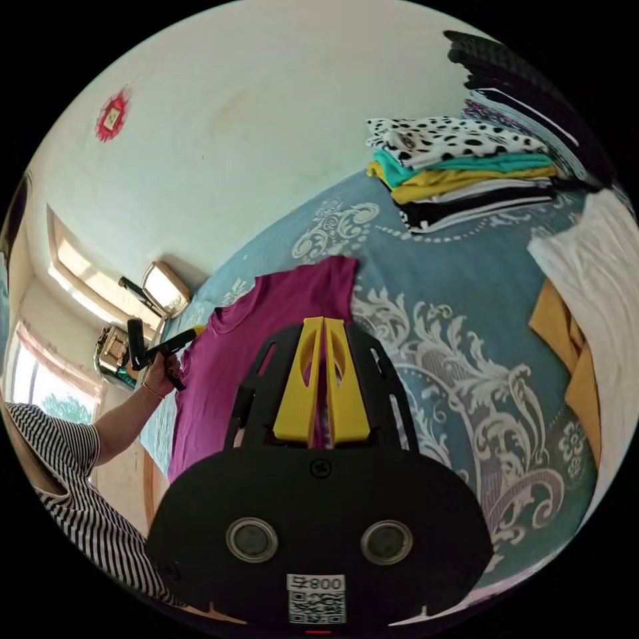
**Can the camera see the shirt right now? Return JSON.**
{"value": true}

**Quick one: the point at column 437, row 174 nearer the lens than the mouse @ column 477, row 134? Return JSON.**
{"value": null}

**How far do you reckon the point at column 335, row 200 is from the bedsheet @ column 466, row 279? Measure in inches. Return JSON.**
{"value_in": 17.6}

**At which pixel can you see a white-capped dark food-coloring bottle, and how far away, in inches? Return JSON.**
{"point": null, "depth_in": null}

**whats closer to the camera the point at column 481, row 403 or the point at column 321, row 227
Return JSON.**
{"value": "point at column 481, row 403"}

